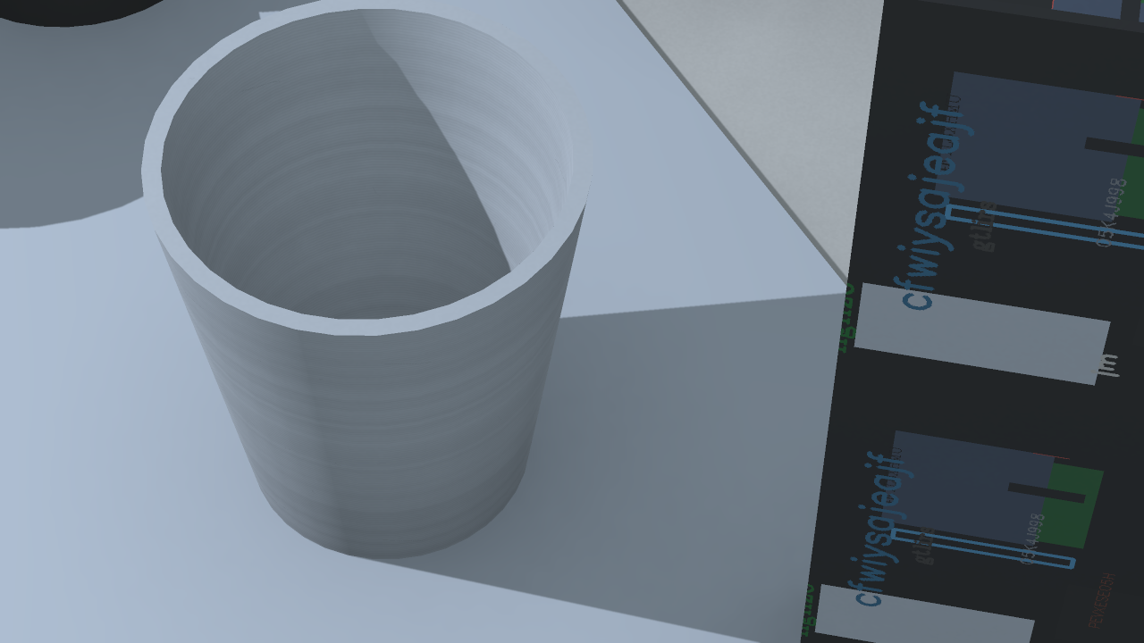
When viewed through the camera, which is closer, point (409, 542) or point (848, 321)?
point (848, 321)

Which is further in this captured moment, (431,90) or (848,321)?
(431,90)

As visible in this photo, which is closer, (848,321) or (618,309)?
(848,321)

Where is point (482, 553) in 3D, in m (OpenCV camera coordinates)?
(-0.015, 0.039, 0.478)

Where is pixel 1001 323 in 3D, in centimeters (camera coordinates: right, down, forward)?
(5.4, 0.0, 35.4)

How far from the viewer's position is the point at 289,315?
16.25 inches

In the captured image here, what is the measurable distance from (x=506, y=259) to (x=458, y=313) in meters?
0.06

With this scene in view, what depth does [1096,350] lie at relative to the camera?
1.164ft

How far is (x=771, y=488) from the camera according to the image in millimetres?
486

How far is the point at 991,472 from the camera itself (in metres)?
0.38

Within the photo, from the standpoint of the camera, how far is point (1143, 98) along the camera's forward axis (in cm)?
31.8

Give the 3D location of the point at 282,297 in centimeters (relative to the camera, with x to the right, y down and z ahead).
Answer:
(-5.0, -0.4, 48.4)

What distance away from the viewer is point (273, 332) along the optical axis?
1.360 feet

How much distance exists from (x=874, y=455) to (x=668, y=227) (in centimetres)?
14.7

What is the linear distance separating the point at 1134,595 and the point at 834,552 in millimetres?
42

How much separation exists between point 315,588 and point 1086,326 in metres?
0.17

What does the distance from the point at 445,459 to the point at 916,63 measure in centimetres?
15.1

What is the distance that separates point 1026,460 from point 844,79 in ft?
0.61

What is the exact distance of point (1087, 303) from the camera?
348 millimetres

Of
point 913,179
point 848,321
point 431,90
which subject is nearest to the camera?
point 913,179

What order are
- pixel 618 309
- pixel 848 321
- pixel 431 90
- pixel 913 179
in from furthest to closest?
pixel 618 309 > pixel 431 90 > pixel 848 321 > pixel 913 179

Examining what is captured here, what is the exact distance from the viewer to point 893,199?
1.115 feet

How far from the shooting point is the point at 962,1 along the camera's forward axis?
1.025 ft
